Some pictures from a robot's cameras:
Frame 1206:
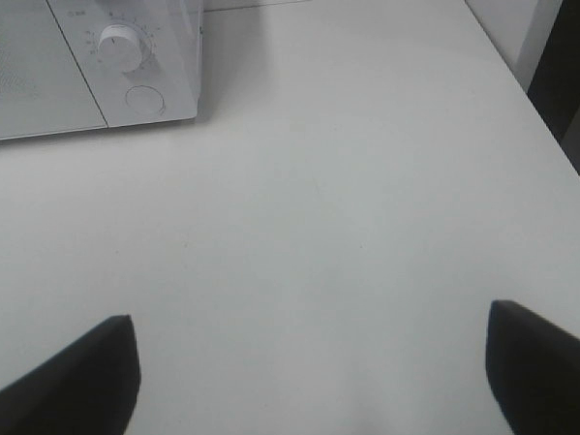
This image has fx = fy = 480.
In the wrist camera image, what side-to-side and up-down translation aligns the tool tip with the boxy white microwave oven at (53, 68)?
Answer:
21.8 cm left and 3.9 cm up.
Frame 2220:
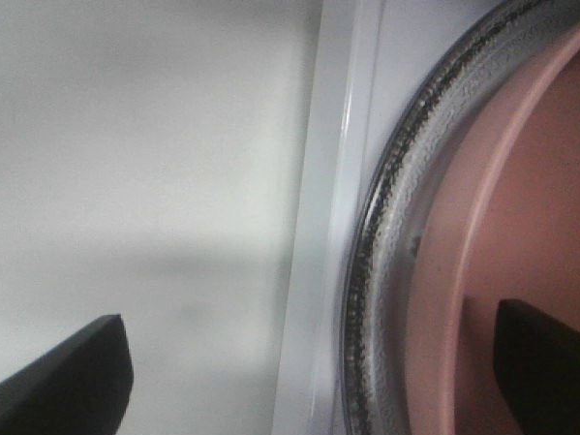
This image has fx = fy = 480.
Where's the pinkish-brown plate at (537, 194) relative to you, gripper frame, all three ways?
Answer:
7.3 cm right, 2.4 cm up and 4.1 cm forward.
